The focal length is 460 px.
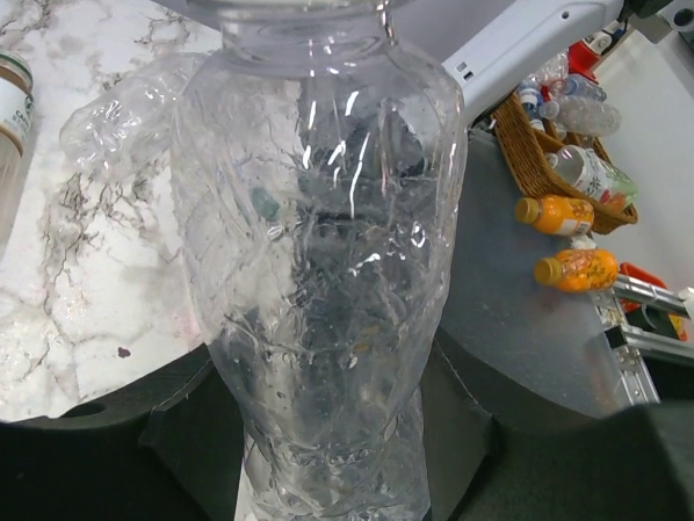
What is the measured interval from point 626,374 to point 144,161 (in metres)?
0.715

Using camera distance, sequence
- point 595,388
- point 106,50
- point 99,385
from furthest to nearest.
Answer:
point 595,388, point 106,50, point 99,385

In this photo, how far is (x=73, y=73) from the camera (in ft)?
1.497

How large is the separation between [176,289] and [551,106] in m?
0.743

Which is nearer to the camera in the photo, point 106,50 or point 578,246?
point 106,50

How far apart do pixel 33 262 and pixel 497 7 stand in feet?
2.184

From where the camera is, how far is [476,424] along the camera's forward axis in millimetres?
74

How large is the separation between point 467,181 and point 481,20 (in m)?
0.237

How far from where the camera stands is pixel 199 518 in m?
0.090

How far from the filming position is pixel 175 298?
391 mm

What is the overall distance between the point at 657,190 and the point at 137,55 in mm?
1319

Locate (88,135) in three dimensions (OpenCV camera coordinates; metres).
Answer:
(-0.240, -0.116, 0.425)

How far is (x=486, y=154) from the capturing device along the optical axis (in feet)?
2.643

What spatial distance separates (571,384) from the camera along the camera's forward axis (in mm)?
598

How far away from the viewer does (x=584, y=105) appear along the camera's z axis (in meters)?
0.829

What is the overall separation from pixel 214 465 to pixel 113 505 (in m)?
0.041

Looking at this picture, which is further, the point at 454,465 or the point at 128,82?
the point at 128,82

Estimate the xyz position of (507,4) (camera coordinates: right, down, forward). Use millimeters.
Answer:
(232, -371, 652)

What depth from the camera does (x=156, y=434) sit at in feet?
0.232

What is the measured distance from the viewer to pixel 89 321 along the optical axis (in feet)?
1.139

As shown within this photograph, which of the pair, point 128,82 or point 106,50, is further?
point 106,50

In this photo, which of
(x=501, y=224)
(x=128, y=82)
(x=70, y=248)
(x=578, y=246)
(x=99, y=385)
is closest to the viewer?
(x=99, y=385)

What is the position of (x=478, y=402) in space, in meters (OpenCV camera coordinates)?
(0.023, 0.025, 0.079)
